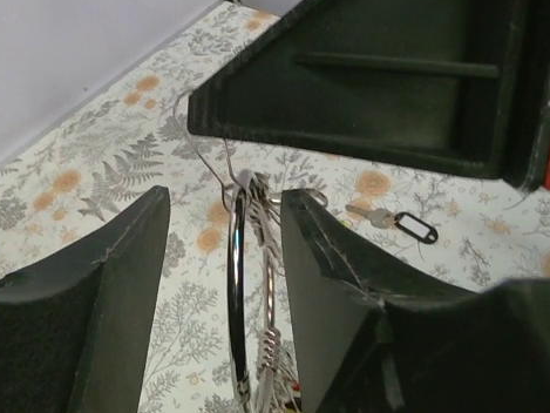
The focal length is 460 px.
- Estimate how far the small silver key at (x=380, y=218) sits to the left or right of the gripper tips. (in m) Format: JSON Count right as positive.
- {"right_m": 0.169}
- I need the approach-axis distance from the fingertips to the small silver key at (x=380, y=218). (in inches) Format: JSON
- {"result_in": 7.1}
